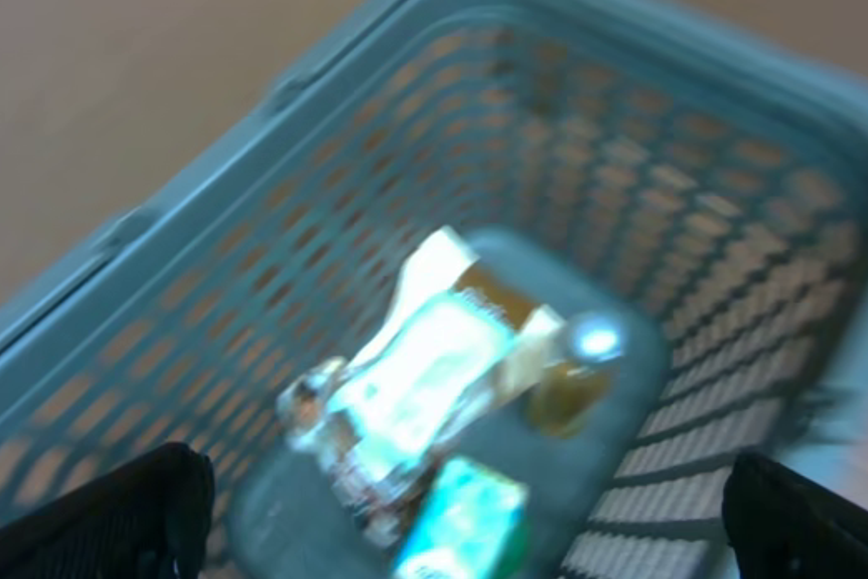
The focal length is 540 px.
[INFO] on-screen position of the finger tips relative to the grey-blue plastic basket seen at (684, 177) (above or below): Below
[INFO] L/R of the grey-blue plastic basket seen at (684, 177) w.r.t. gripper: Right
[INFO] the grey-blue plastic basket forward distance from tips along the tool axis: 26.6cm
